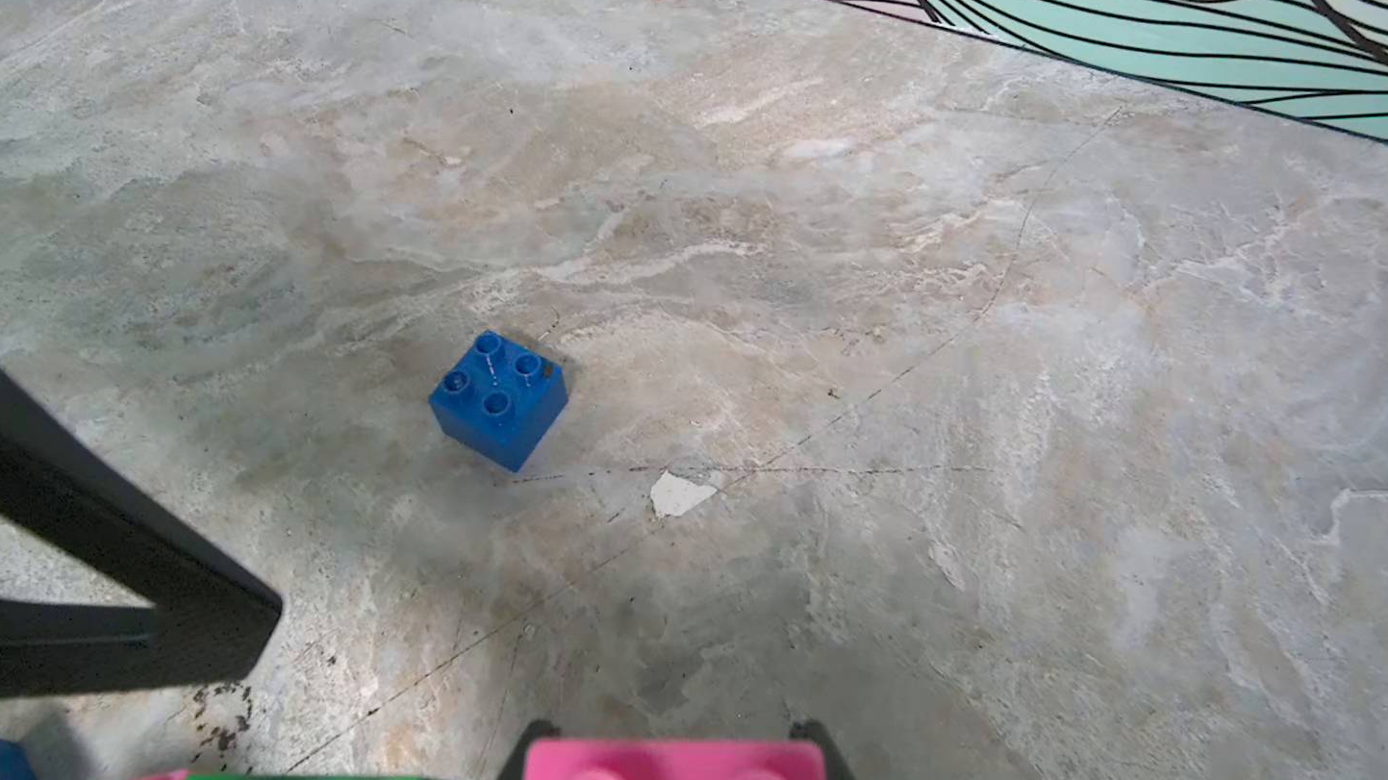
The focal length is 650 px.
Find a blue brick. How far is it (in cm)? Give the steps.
Pixel: (498, 401)
Endpoints: (465, 444), (531, 351)
Size in pixels = sqrt((531 - 465)^2 + (444 - 351)^2) = 114 px
Physical size ≈ 3.6 cm
Depth = focal length * physical size / size in pixels = 650 * 3.6 / 114 = 20.5 cm
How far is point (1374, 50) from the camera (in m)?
0.320
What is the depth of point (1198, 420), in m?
0.235
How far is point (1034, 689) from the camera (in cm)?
18.4
